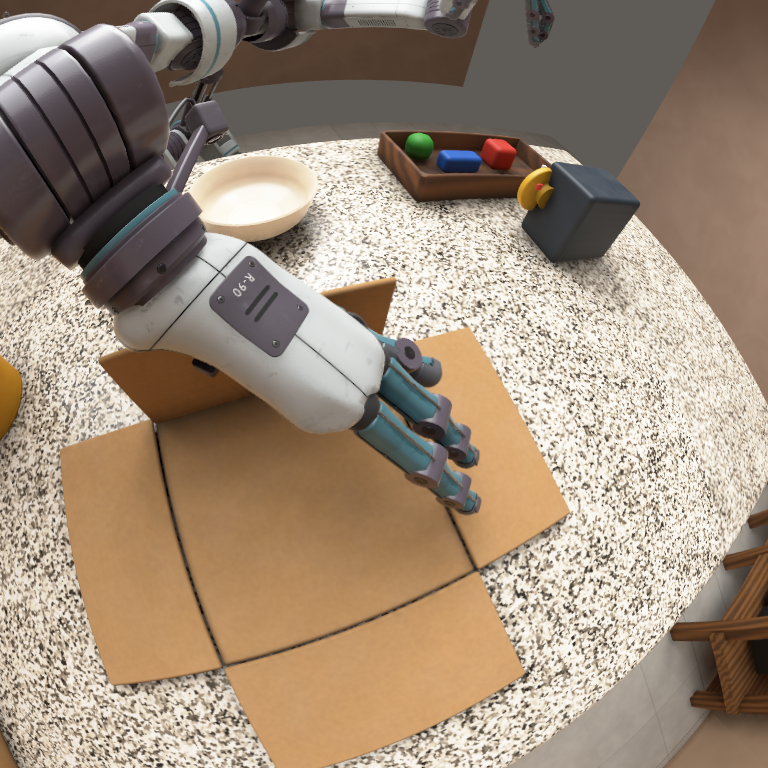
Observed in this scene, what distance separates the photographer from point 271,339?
15.3 centimetres

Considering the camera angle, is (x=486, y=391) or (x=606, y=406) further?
(x=606, y=406)

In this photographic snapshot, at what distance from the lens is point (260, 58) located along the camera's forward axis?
2.74m

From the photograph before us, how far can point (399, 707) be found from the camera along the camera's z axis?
0.686 feet

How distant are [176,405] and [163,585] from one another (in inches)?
5.88

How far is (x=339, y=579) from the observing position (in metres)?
0.26

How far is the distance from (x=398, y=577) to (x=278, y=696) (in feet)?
0.45

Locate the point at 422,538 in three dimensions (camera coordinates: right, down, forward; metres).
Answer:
(0.031, 0.126, 0.285)

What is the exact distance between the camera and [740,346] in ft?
6.13

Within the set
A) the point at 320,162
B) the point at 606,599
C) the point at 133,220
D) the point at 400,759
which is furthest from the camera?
the point at 320,162

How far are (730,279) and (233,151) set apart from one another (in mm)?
3165

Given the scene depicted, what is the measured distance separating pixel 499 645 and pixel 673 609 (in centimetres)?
24.0

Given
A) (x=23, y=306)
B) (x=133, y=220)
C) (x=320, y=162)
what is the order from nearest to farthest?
(x=133, y=220) → (x=23, y=306) → (x=320, y=162)

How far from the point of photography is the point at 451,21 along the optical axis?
0.59m

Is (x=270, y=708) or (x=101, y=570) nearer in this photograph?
(x=270, y=708)

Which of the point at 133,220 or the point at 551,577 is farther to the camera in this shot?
the point at 551,577

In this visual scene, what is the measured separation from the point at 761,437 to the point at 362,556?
72.6cm

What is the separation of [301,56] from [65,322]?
4.41m

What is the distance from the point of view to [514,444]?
1.085 feet

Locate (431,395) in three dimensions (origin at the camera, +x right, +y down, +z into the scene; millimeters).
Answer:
(29, 7, 225)

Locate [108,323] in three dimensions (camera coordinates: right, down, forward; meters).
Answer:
(-0.310, -0.068, 0.334)

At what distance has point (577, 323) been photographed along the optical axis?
1.446 feet

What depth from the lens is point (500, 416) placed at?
34.2 centimetres
